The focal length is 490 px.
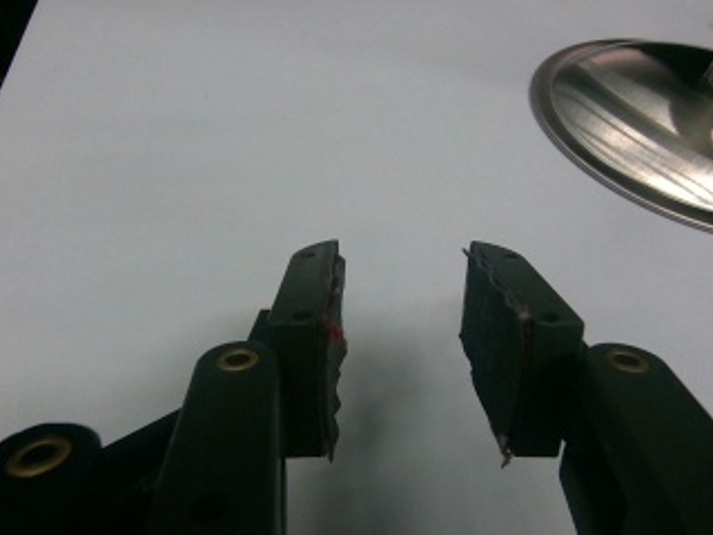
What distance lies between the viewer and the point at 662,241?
0.167 m

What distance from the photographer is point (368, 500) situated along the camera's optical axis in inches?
4.31

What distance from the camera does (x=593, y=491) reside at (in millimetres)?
62

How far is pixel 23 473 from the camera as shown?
52 mm

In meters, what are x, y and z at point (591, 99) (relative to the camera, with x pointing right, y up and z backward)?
(0.104, 0.075, -0.213)

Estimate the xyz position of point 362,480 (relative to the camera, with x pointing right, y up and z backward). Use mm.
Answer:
(1, -49, -112)

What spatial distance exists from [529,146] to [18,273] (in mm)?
188

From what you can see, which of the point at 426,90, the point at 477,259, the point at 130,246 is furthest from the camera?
the point at 426,90

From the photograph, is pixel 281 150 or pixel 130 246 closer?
pixel 130 246

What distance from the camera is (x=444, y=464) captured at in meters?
0.115

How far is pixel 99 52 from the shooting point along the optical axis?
23.0 cm

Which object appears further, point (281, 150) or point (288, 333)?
point (281, 150)

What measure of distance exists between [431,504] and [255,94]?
0.177 m

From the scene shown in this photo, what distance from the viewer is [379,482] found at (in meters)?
0.112

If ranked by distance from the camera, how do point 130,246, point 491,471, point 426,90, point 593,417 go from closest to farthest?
1. point 593,417
2. point 491,471
3. point 130,246
4. point 426,90

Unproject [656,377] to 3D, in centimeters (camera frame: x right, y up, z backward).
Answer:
(4.0, -1.5, -6.3)

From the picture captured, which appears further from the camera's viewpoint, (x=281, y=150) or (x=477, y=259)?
(x=281, y=150)

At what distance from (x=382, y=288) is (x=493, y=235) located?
46mm

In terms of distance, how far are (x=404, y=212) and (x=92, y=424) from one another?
11.2 centimetres

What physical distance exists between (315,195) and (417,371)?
7.5 cm

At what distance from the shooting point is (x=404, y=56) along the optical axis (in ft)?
0.788

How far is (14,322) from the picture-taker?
134 millimetres

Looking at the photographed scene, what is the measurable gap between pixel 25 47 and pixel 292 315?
0.241 metres
